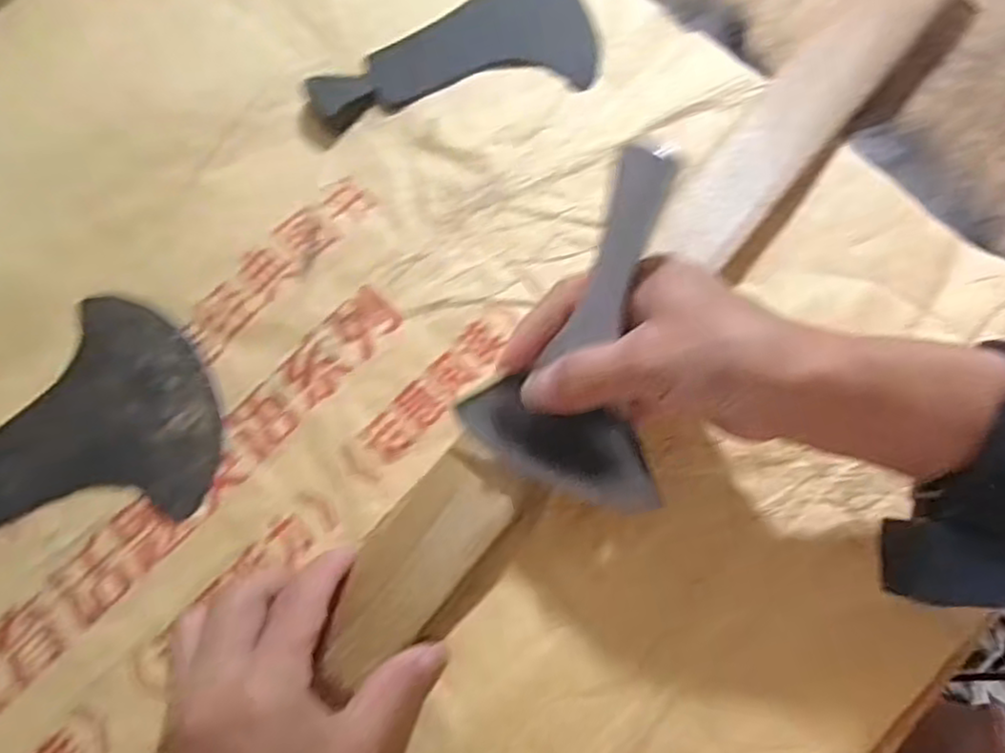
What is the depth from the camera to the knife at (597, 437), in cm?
27.9
